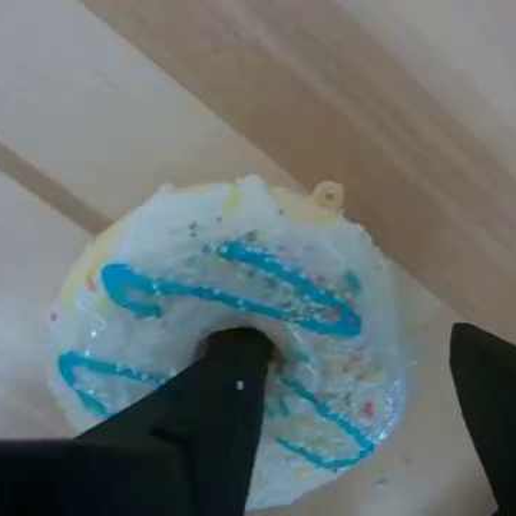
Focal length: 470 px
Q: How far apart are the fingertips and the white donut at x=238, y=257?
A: ~41 millimeters
